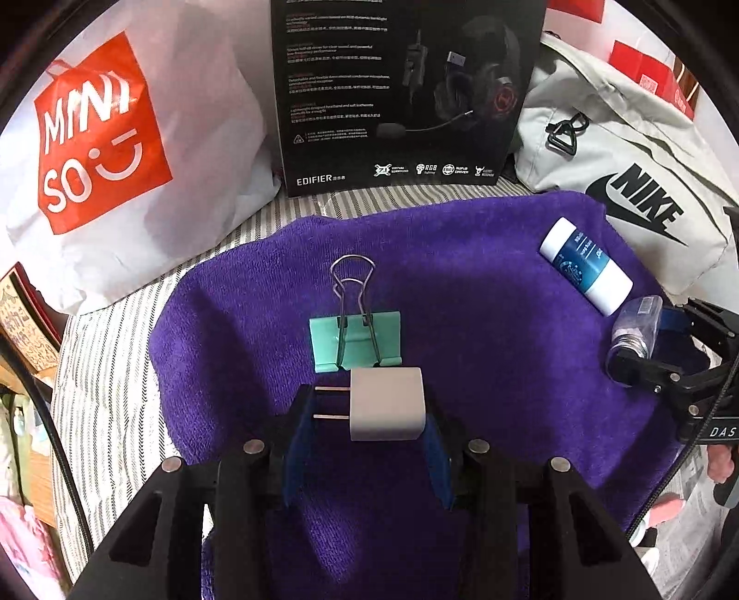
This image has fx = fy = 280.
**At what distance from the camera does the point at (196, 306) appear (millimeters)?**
117mm or so.

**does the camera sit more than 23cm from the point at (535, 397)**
no

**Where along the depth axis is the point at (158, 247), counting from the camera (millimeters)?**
Roughly 135mm from the viewpoint.

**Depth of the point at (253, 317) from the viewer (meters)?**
Approximately 0.135m.

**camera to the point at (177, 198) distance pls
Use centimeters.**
Looks like 11.8cm.

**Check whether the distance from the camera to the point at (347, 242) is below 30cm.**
yes

